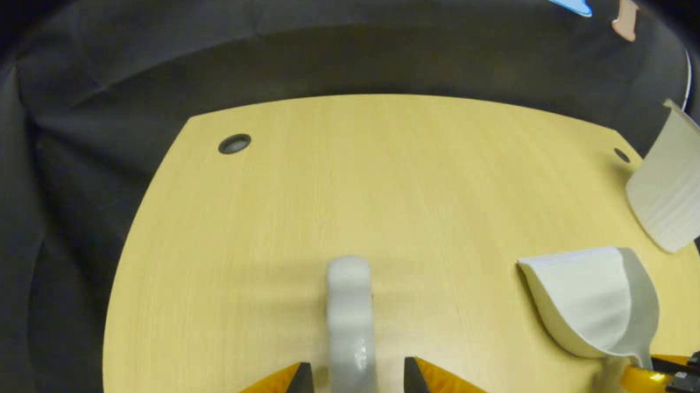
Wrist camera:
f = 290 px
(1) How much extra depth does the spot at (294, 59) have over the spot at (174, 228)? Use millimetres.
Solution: 113 mm
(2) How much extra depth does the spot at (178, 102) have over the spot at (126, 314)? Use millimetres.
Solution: 192 mm
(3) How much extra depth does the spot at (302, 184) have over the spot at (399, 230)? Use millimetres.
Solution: 41 mm
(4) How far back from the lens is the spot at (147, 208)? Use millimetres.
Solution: 267 mm
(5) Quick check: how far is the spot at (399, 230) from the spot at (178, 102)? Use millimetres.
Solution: 407 mm
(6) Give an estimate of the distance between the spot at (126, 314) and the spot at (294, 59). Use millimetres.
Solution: 412 mm
